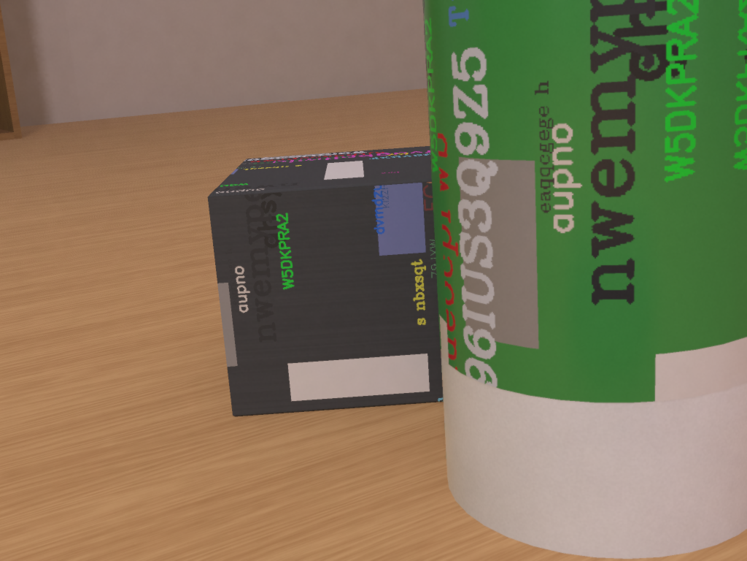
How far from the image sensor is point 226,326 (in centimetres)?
30.3

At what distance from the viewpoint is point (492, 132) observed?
0.652 ft

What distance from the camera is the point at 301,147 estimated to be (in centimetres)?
124.8

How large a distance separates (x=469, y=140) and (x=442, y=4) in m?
0.032

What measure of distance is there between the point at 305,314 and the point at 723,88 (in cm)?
16.0

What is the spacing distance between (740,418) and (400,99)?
2158 millimetres

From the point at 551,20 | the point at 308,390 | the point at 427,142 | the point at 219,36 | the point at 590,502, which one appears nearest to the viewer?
the point at 551,20

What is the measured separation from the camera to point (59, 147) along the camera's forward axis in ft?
5.058

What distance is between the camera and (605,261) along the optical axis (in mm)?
194

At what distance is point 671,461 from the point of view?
0.205 metres

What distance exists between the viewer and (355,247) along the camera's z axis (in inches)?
11.70

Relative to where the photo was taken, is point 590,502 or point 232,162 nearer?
point 590,502

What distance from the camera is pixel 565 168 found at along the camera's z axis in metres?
0.191

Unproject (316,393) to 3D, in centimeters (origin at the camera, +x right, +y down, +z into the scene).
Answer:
(-2.0, 4.0, 31.0)

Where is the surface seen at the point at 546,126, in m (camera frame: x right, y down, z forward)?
(0.037, -0.033, 0.191)

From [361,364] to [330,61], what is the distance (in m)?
2.494

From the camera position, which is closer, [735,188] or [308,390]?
[735,188]
